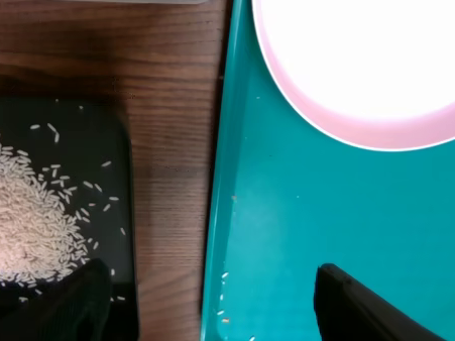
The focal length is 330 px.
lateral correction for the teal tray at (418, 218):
6 inches to the right.
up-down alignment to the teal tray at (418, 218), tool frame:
3 inches down.
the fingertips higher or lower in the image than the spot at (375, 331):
Higher.
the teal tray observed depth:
10 inches.
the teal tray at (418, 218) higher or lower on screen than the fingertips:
Higher.
